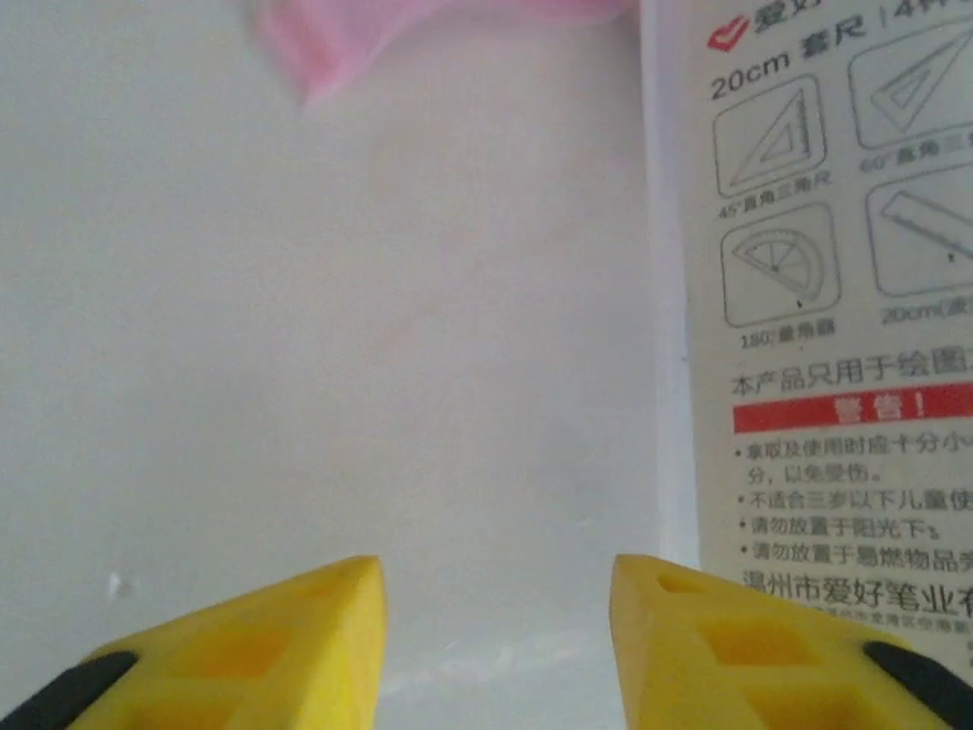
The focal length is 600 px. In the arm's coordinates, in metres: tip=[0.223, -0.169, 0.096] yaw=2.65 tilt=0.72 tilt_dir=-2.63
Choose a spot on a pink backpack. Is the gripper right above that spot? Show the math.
Pink backpack: pixel (382, 31)
Where the gripper would land: (375, 520)
Error right in the picture ≈ -0.002 m
Error up in the picture ≈ 0.142 m
Picture right, in the arm's axes = (cos(yaw), sin(yaw)) = (cos(2.65), sin(2.65)) = (-0.882, 0.472)
Picture up, in the arm's axes = (-sin(yaw), cos(yaw)) = (-0.472, -0.882)
Move = error right * picture right + error up * picture up = -0.002 * (-0.882, 0.472) + 0.142 * (-0.472, -0.882) = (-0.065, -0.126) m
New position = tip + move = (0.223, -0.169) + (-0.065, -0.126) = (0.158, -0.295) m
Length of the move = sqrt((-0.065)^2 + (-0.126)^2) = 0.142 m
Lined up (within 0.02 m)? 0.142 >= 0.02, so no
